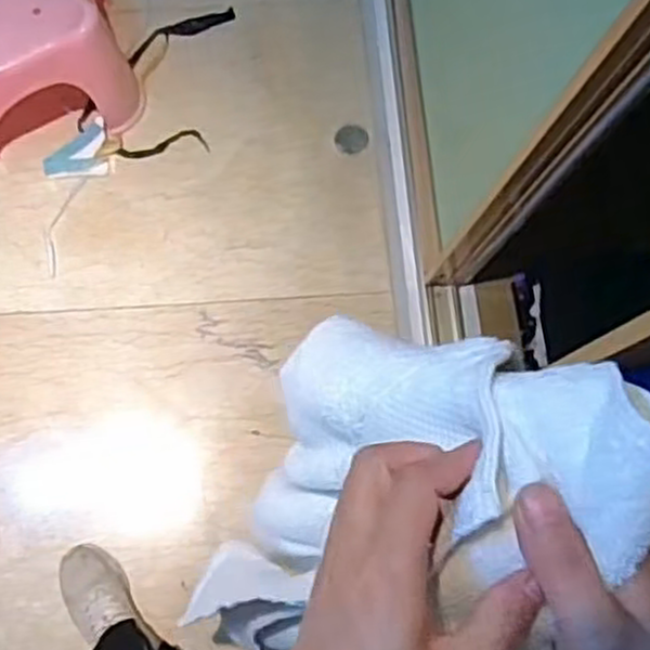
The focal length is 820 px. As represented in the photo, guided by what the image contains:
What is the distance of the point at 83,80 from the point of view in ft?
4.356

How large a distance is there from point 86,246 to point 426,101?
0.609m

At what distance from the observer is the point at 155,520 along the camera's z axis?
4.265 ft

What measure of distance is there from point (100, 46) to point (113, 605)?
0.897 m

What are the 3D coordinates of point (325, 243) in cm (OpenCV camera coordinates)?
(-0.3, -13.8, 142.2)

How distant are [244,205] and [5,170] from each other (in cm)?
42.1

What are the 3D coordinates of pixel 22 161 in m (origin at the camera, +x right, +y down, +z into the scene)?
(-0.529, -0.285, 1.395)

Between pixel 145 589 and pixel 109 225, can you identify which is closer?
pixel 145 589

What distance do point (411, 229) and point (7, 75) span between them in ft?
2.272

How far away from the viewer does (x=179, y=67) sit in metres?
1.494

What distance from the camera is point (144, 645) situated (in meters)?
1.109

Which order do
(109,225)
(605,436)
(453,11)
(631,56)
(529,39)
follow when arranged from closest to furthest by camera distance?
(605,436) → (631,56) → (529,39) → (453,11) → (109,225)

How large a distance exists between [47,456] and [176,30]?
80.2 centimetres

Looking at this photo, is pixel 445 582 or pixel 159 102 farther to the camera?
pixel 159 102

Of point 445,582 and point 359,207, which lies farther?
point 359,207

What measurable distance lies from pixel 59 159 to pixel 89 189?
0.250ft

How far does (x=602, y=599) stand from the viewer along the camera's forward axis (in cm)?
26.9

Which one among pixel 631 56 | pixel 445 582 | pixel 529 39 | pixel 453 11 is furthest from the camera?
pixel 453 11

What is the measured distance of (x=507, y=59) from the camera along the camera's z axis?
1.143m

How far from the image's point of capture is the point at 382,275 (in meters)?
1.419

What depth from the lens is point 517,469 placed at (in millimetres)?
295

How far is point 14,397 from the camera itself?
1302mm

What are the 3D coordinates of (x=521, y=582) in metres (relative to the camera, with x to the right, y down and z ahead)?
(0.066, 0.088, 0.288)
